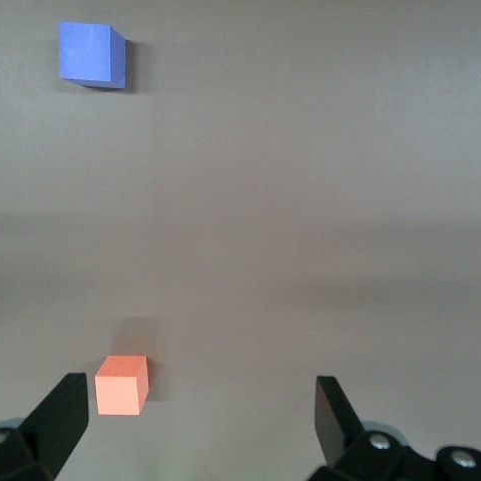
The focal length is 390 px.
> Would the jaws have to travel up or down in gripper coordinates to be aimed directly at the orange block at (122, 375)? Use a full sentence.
In the end effector's frame, the vertical direction toward the orange block at (122, 375) is down.
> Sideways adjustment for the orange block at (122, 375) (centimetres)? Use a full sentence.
The TCP must translate sideways to align with the orange block at (122, 375), by 14.1 centimetres left.
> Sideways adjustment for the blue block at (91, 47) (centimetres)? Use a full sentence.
The TCP must translate sideways to align with the blue block at (91, 47), by 14.6 centimetres left.
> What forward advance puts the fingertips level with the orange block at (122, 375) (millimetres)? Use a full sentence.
The approach-axis offset between the TCP and the orange block at (122, 375) is 374 millimetres.
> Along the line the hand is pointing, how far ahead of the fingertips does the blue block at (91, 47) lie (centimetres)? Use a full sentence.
Looking down the gripper's axis, the fingertips are behind the blue block at (91, 47) by 30.9 centimetres.
